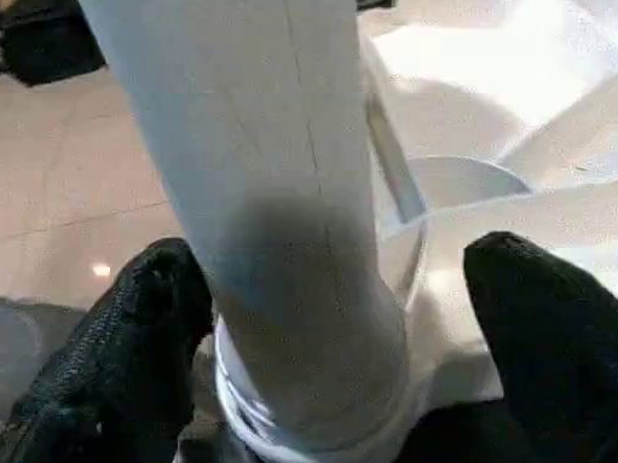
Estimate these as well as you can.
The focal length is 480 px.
Tell me how far into the scene pixel (126, 296) sits, measured from the camera. Give it in metres. Answer: 0.074 metres
So how far away from us is pixel (144, 282) in this picture, in metres? Answer: 0.077 metres
how far away is pixel (115, 369) from the camera in this shot
Give it in metres. Answer: 0.063 metres
What is the depth value of pixel (120, 345), in metres? Answer: 0.066 metres
